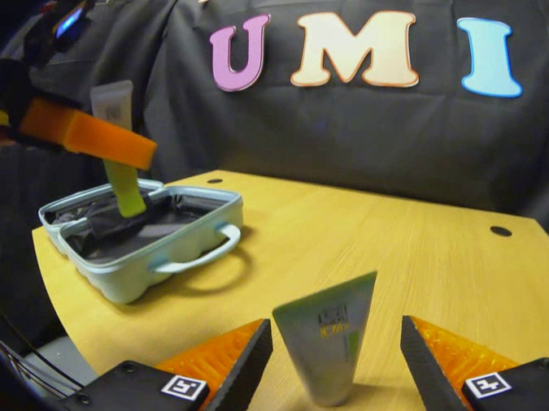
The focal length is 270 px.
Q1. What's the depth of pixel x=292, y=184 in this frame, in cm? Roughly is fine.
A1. Roughly 84 cm.

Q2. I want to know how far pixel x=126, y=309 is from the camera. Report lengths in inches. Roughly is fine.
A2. That's 12 in.

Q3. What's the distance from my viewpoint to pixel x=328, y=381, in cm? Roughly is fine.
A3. I'd say 14 cm.

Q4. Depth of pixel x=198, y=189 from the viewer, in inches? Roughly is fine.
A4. Pixel x=198, y=189 sits about 22 in away.

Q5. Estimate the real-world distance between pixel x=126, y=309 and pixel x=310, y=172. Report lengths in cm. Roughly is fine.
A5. They're about 69 cm apart.

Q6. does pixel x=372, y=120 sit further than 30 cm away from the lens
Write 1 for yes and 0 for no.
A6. 1

